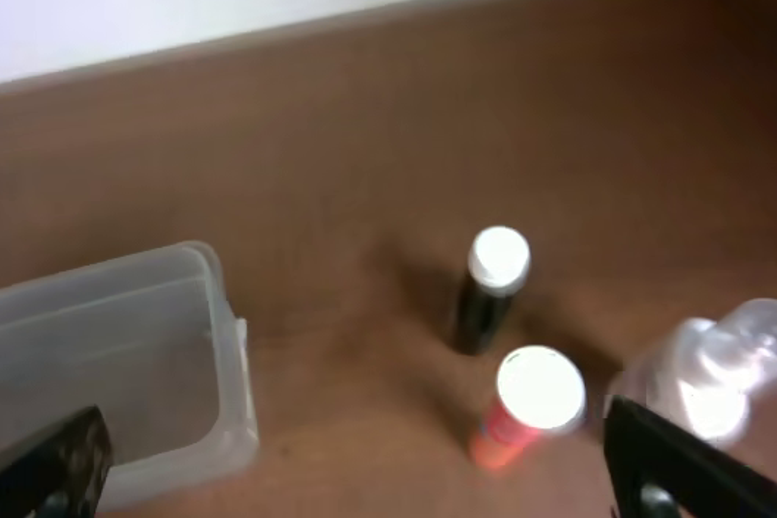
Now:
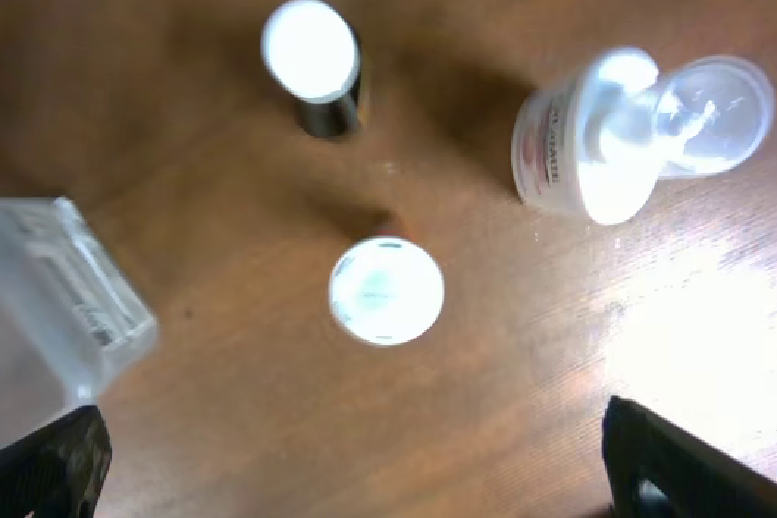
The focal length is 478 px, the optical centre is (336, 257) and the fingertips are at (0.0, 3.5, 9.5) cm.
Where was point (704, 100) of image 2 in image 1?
[766, 325]
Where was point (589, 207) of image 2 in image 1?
[692, 418]
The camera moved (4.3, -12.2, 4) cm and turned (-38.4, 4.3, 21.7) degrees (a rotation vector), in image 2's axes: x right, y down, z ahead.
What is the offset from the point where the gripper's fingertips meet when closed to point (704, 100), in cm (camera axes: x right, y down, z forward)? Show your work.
Match in image 1: (766, 325)
Lens distortion: small
Without the rotation = (766, 325) rotated by (38.4, -4.3, -21.7) degrees = (738, -218)
Disparity in y = -218 - 100 = -318 px
Pixels from centre = -218 - 257 = -475 px
Depth = (focal length · move down - pixels from centre · move ahead) / disparity = (478 · (-12.2) - (-475) · 4) / (-318) = (-5831.6 - (-1900)) / (-318) = -3931.6 / (-318) = 12.4 cm
Right of the camera ≈ 9.7 cm
Down from the camera ≈ -4.1 cm
From the fingertips = (right, down, depth) - fingertips = (9.7, -4.1, 12.4) - (0.0, 3.5, 9.5) = (9.7, -7.6, 2.9) cm
Is that point where the fingertips would close? no
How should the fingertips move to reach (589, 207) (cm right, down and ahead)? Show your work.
Match in image 1: (692, 418)
Lens distortion: small
Without the rotation = (692, 418) rotated by (38.4, -4.3, -21.7) degrees = (642, -55)
Disparity in y = -55 - 207 = -262 px
Pixels from centre = -55 - 257 = -312 px
Depth = (focal length · move down - pixels from centre · move ahead) / disparity = (478 · (-12.2) - (-312) · 4) / (-262) = (-5831.6 - (-1248)) / (-262) = -4583.6 / (-262) = 17.5 cm
Right of the camera = (x - centre x) · depth / focal length = (589 - 336) · 17.5 / 478 = 9.3 cm
Down from the camera = (y - centre y) · depth / focal length = (207 - 257) · 17.5 / 478 = -1.8 cm
From the fingertips = (right, down, depth) - fingertips = (9.3, -1.8, 17.5) - (0.0, 3.5, 9.5) = (9.3, -5.3, 8.0) cm
Is that point where the fingertips would close? no
